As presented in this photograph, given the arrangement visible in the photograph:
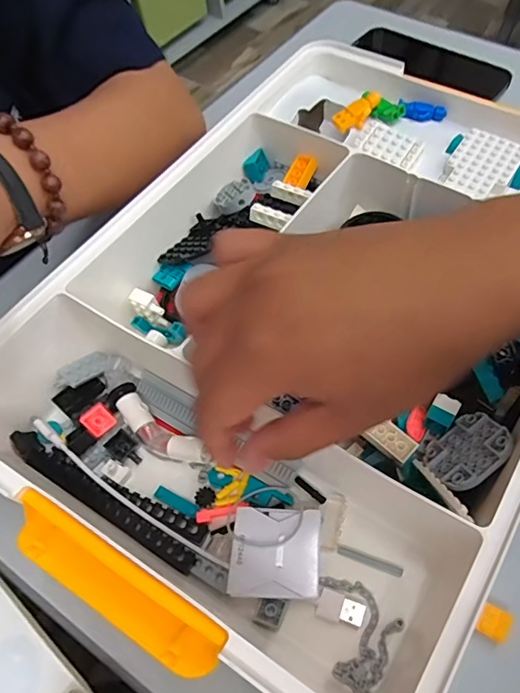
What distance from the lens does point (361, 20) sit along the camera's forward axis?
0.604 m

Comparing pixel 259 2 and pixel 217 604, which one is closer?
pixel 217 604

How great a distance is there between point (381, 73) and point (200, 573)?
409 mm

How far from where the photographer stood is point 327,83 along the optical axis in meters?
0.450

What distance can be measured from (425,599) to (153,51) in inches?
17.73

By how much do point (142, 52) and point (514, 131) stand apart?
30.0cm

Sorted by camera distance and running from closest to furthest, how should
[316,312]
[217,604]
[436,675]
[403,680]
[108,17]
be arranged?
[316,312]
[436,675]
[403,680]
[217,604]
[108,17]

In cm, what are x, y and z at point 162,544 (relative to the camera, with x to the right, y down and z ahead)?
(-5.5, 11.6, 28.6)

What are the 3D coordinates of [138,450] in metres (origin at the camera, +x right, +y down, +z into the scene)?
(-0.078, 0.070, 0.332)

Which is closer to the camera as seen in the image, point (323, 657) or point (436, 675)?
point (436, 675)

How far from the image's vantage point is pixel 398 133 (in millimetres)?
380

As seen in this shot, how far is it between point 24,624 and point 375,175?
0.372 metres

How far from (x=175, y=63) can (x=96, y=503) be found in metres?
1.717

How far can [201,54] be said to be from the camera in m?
1.687

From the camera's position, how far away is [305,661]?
250 millimetres

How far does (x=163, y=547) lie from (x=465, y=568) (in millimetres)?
174

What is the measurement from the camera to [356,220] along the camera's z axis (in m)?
0.379

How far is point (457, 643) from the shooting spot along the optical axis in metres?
0.199

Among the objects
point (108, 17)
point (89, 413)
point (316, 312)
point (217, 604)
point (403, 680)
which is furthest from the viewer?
point (108, 17)

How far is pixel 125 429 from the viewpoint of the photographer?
0.333 meters

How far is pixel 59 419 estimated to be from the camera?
1.155 feet

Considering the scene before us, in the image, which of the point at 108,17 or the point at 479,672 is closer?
the point at 479,672

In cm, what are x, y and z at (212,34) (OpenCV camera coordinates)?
(-13.2, -96.0, 165.4)
